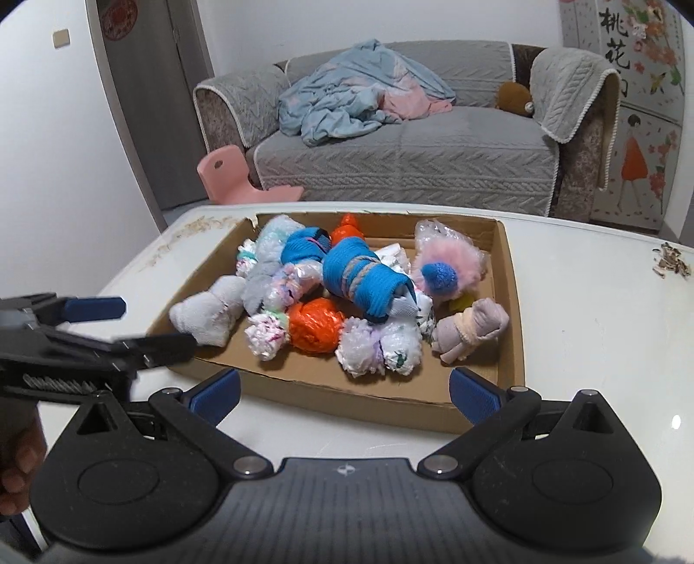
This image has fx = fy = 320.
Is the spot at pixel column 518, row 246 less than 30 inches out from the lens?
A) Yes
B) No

A

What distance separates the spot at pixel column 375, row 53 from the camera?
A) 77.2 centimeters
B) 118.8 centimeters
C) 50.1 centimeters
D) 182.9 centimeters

B

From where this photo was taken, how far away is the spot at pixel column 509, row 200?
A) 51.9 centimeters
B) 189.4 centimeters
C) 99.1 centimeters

C

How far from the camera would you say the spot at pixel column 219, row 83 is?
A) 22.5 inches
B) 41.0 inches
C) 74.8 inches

B

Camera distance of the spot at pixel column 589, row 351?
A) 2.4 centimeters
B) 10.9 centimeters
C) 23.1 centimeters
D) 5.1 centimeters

C

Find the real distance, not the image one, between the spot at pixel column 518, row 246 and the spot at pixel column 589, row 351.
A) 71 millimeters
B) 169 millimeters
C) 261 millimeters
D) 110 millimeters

B

